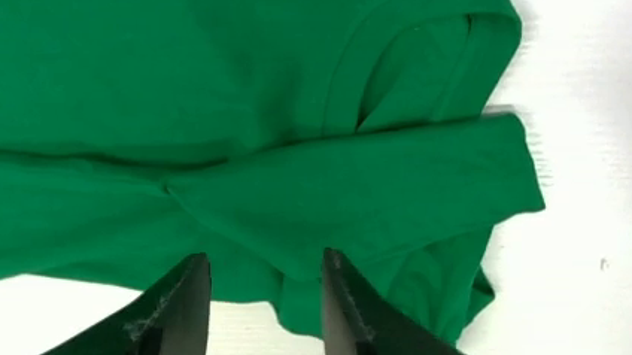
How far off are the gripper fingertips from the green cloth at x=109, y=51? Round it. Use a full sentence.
The green cloth at x=109, y=51 is located 22 centimeters from the end effector's fingertips.
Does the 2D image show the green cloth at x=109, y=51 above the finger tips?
Yes.
